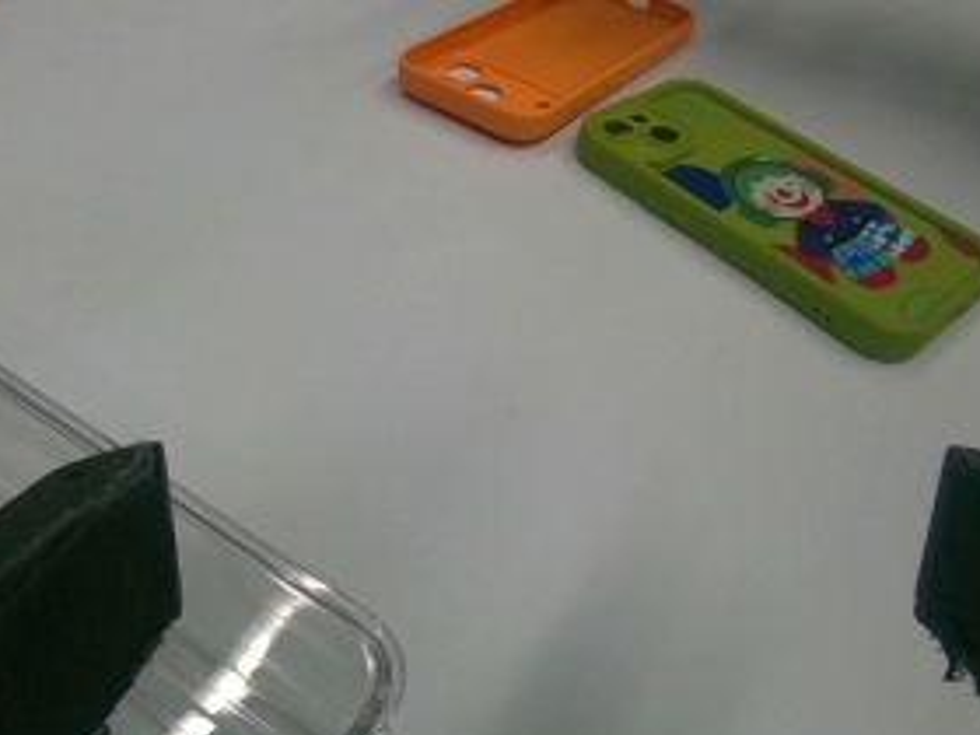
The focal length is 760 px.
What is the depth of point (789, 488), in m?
0.21
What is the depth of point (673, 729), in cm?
17.0
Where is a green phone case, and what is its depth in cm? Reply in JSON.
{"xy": [869, 260], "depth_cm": 25.8}
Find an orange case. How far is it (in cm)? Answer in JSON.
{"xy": [512, 71], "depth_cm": 34.2}
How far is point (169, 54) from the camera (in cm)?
33.2
